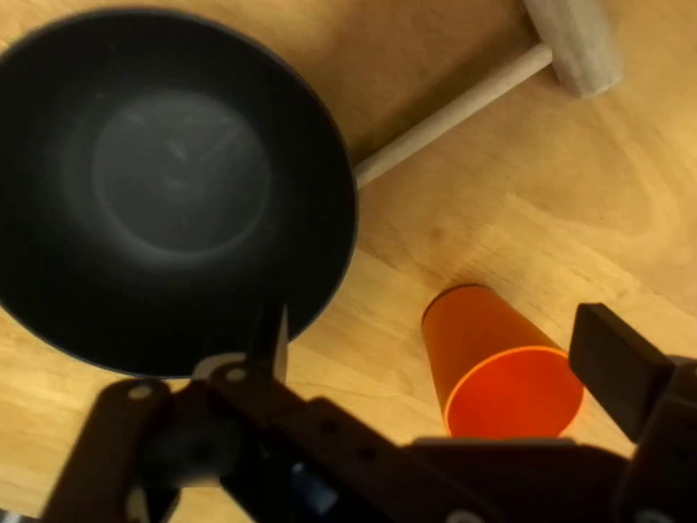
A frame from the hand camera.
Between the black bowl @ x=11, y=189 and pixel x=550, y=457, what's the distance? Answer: Approximately 24.7cm
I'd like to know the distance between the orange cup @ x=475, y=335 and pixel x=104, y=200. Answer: Approximately 21.0cm
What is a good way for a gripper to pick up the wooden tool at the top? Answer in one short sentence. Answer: Grip it firmly around the thin shaft close to the heavy head so that it doesn't tip.
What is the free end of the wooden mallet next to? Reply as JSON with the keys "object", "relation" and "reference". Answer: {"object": "wooden mallet", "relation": "next to", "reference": "black bowl"}
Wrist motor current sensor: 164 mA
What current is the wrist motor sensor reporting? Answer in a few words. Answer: 164 mA
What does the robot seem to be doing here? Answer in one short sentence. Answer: It seems to be reaching to grasp the orange cup.
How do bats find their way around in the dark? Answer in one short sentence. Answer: Most bats make high-pitched calls and listen for the echoes.
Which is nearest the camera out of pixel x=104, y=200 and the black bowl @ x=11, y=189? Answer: The black bowl @ x=11, y=189
